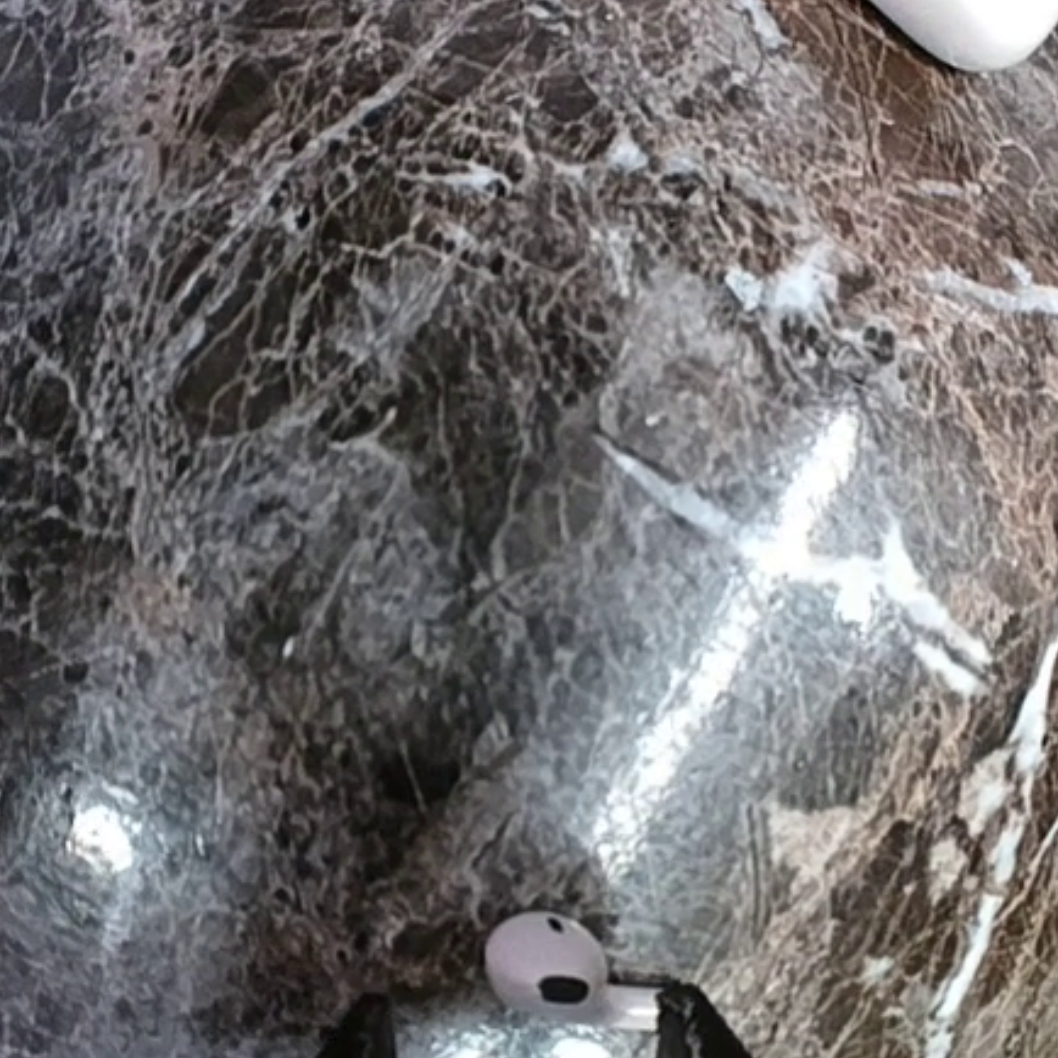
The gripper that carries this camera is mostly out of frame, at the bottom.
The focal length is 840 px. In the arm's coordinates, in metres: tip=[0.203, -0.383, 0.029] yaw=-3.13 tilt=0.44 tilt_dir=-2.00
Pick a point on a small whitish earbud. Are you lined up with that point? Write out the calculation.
Small whitish earbud: at (544, 959)
Going straight down, the gripper lands at: (522, 1006)
Offset right in the image ≈ 0.003 m
Offset up in the image ≈ 0.006 m
Image right, in the arm's axes = (cos(yaw), sin(yaw)) = (cos(-3.13), sin(-3.13)) = (-1.000, -0.012)
Image up, in the arm's axes = (-sin(yaw), cos(yaw)) = (0.012, -1.000)
Move = offset right × image right + offset up × image up = 0.003 × (-1.000, -0.012) + 0.006 × (0.012, -1.000) = (-0.003, -0.006) m
New position = tip + move = (0.203, -0.383) + (-0.003, -0.006) = (0.200, -0.389) m
Length of the move = √((-0.003)² + (-0.006)²) = 0.007 m
Lined up (within 0.02 m)? 0.007 < 0.02, so yes
